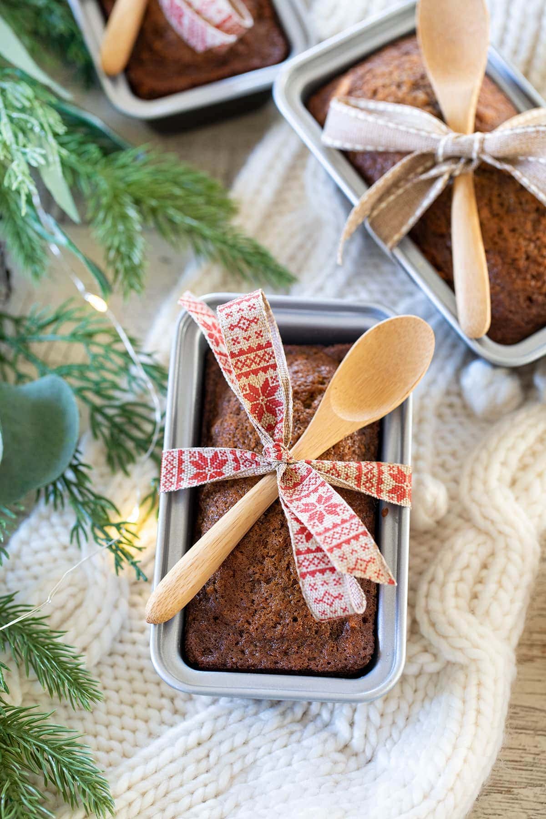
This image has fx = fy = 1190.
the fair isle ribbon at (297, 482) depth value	0.430 m
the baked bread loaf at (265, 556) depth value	0.439 m
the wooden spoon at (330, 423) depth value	0.438 m
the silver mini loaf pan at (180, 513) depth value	0.450 m
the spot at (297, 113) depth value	0.527 m
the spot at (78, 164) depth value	0.542 m
